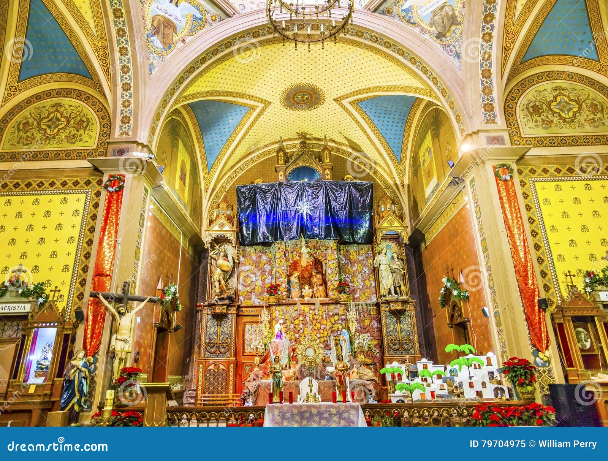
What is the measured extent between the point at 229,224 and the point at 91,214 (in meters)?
5.53

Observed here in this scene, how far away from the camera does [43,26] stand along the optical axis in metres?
10.7

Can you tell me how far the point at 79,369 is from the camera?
816cm

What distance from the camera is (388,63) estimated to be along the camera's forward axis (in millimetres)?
12555

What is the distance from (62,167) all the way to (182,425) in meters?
7.96

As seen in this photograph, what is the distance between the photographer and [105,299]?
870 centimetres

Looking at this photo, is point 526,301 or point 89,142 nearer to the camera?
point 526,301

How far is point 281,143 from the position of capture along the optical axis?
17047 millimetres

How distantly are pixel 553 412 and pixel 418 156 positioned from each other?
10425mm

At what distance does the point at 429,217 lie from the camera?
14.3 m

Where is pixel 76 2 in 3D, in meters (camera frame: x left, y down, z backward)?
(5.79, -5.81, -10.53)

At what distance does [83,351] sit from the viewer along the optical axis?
27.6ft

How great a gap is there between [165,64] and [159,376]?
8.99m

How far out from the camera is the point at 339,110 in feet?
51.4

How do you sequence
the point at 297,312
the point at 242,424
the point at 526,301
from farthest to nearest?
the point at 297,312 → the point at 526,301 → the point at 242,424

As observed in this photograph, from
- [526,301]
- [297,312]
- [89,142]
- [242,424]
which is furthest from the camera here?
[297,312]

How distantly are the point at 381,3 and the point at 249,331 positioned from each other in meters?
11.0

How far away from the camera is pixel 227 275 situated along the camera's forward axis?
583 inches

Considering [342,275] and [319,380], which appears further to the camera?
[342,275]

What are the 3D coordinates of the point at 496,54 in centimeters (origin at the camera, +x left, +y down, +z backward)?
(-519, -473, -1111)

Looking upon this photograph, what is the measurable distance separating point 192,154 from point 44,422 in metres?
10.1

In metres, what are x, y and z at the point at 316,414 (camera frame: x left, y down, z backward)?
(-0.20, 2.94, -6.59)

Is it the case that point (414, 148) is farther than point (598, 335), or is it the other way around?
point (414, 148)
